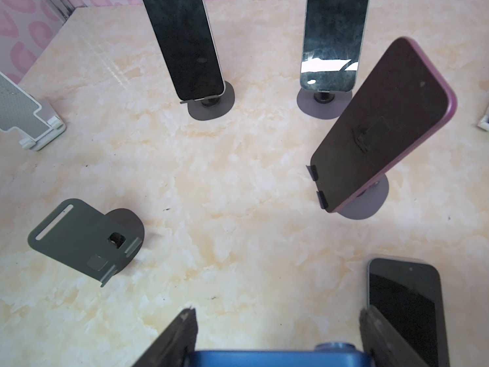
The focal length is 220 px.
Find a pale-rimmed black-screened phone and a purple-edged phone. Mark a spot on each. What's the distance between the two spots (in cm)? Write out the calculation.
Pale-rimmed black-screened phone: pixel (405, 297), depth ≈ 22.4 cm
Purple-edged phone: pixel (385, 117), depth ≈ 17.0 cm
Offset in the image plane ≈ 16.1 cm
Depth offset = 22.4 - 17.0 = 5.4 cm
Straight-line distance = sqrt(offset in the image plane^2 + depth offset^2) = sqrt(16.1^2 + 5.4^2) = 17.0 cm
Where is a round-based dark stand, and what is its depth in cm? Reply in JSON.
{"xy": [373, 199], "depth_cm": 27.7}
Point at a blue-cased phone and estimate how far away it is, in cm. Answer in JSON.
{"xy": [279, 364], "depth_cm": 7.3}
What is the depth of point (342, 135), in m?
0.216
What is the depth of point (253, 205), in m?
0.292
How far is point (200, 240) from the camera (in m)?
0.282
